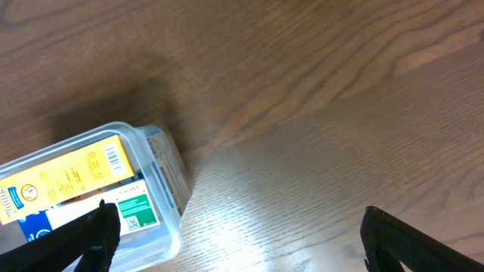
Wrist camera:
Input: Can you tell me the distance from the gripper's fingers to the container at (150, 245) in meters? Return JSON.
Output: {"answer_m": 0.205}
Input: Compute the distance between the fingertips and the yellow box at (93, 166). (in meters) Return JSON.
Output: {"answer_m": 0.180}
